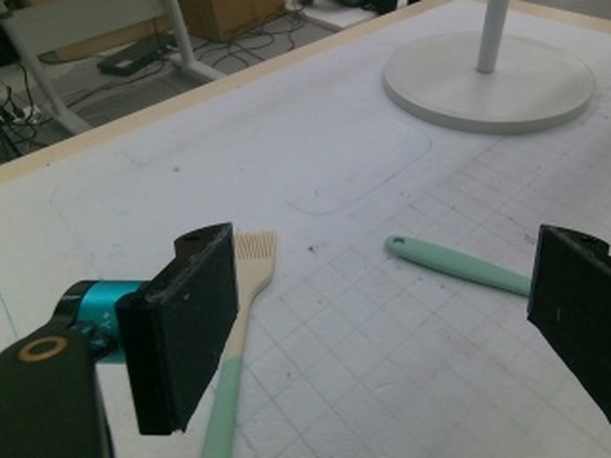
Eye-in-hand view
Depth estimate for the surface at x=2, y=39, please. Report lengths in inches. 73.0
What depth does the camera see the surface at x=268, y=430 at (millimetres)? 201
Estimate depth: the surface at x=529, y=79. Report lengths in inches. 15.3
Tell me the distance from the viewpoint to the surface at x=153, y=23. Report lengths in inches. 84.5
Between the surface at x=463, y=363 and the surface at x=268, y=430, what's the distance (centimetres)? 10.4
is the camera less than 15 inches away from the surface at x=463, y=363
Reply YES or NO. YES.
